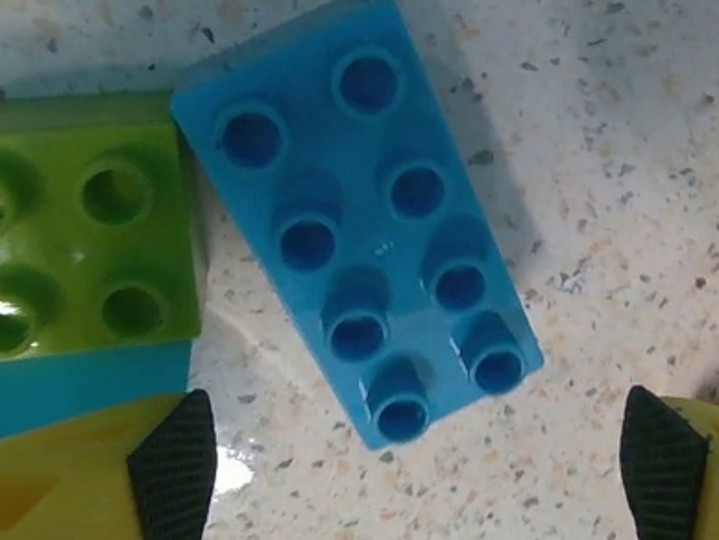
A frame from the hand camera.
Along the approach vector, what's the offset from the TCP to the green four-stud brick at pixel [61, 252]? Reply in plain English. The remaining forward travel before the fingers are even with the green four-stud brick at pixel [61, 252] is 0.9 centimeters.
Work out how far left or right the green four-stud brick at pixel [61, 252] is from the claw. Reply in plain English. The left/right displacement of the green four-stud brick at pixel [61, 252] relative to the tool tip is 4.6 centimeters to the left.
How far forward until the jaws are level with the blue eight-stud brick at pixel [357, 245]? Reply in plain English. Depth-wise, along the approach, the blue eight-stud brick at pixel [357, 245] lies in front of the fingers by 1.7 centimeters.
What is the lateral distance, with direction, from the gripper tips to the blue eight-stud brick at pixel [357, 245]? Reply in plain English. Measured left/right from the fingertips, the blue eight-stud brick at pixel [357, 245] sits 0.9 centimeters to the left.
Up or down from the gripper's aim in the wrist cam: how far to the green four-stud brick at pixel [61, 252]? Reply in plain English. Looking through the wrist camera, the vertical separation between the gripper's forward line and the green four-stud brick at pixel [61, 252] is 2.1 centimeters up.
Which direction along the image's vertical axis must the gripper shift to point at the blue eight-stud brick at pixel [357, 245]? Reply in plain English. To be aimed dead at the blue eight-stud brick at pixel [357, 245], I should move in my camera view up.
